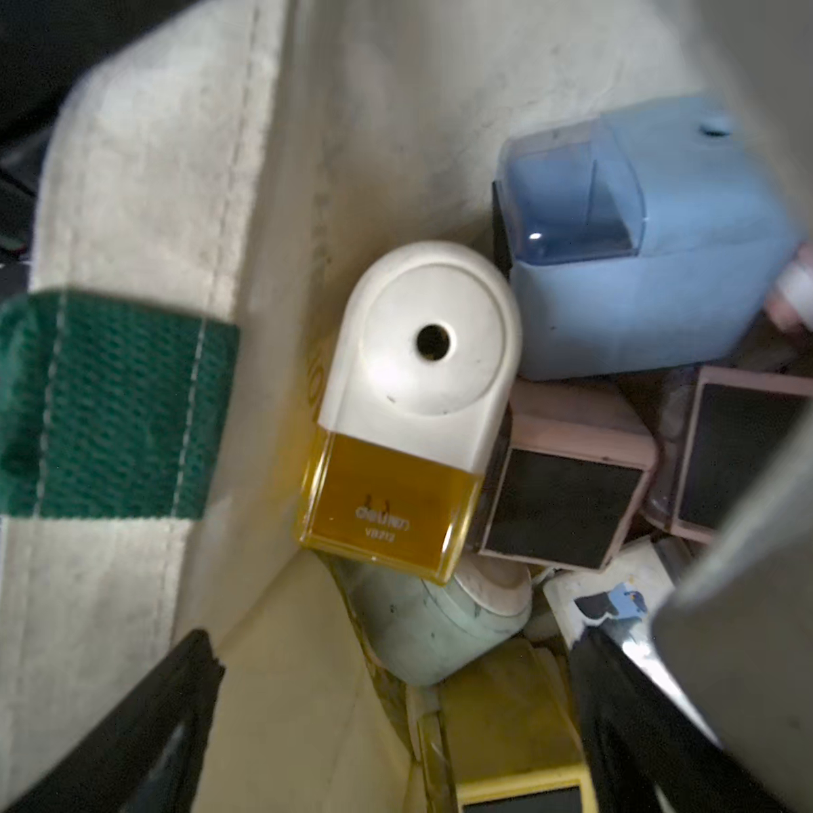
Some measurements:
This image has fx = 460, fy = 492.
Does the bag at (148, 212) lie closer than 200 mm to the tips of the claw?
Answer:
Yes.
Question for the scene: gripper goes 20 mm ahead in its facing direction — is the crowded sharpeners at (423, 394) still beyond it?
Answer:
Yes.
lateral offset of the crowded sharpeners at (423, 394) from the gripper fingers, in millimeters? Digits only. Count right as positive.
Answer:
4
